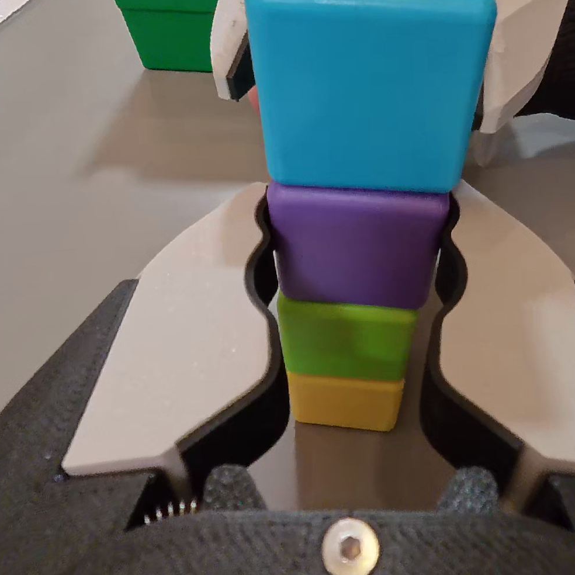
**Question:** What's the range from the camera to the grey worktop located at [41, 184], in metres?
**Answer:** 0.31

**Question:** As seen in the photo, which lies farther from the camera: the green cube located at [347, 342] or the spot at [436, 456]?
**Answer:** spot at [436, 456]

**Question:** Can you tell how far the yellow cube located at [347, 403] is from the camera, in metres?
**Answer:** 0.18

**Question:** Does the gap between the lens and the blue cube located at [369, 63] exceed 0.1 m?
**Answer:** No.

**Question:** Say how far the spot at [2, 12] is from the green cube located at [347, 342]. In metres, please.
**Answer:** 0.51

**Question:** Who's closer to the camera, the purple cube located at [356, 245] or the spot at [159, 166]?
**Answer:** purple cube located at [356, 245]

